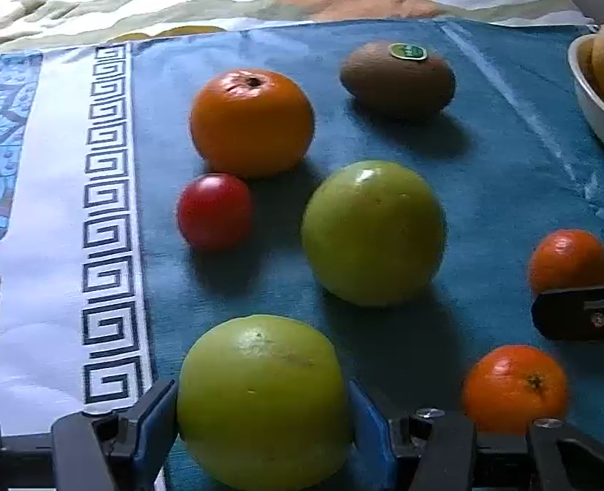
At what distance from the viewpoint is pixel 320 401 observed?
0.429 feet

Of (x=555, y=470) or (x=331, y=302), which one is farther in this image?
(x=331, y=302)

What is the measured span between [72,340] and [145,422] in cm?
9.8

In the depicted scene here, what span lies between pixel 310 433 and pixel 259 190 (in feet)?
0.480

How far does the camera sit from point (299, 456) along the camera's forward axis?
128 millimetres

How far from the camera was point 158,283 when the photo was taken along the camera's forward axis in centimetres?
21.5

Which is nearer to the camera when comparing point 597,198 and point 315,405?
point 315,405

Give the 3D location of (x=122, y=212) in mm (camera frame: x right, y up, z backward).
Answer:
(-82, 16, -239)

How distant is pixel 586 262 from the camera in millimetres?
198

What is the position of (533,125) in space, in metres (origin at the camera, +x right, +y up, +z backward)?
(0.145, 0.075, -0.312)

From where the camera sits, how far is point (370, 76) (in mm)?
286

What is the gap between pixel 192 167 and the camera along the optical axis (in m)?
0.264

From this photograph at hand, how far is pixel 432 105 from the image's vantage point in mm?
287

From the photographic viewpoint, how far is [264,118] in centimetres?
23.5

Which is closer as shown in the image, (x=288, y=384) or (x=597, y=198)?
(x=288, y=384)

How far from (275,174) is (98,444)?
0.178m

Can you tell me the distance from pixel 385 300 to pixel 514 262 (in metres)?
0.077
